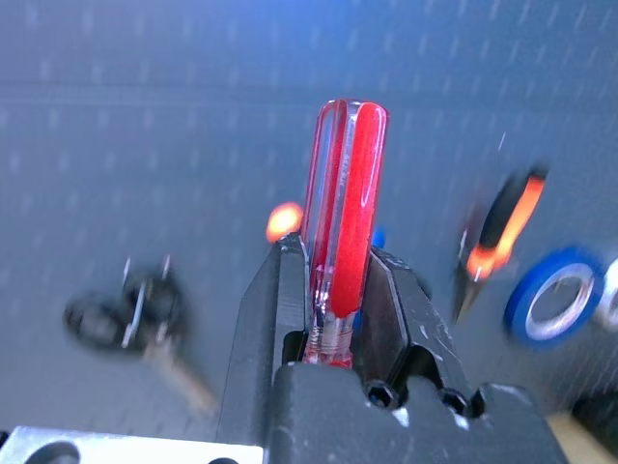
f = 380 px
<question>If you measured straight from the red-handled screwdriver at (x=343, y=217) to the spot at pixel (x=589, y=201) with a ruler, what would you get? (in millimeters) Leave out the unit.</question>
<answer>331</answer>
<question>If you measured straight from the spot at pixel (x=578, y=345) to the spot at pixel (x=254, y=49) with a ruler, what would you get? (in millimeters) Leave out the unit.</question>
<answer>457</answer>
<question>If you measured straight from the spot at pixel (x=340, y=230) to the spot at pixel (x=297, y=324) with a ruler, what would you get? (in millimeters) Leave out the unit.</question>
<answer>36</answer>
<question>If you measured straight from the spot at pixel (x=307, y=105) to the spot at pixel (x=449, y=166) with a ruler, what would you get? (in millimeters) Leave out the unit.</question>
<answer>119</answer>
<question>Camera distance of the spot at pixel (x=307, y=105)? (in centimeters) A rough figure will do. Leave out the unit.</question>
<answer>24</answer>
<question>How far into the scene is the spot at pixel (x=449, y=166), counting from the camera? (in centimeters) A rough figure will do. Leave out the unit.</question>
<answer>28</answer>
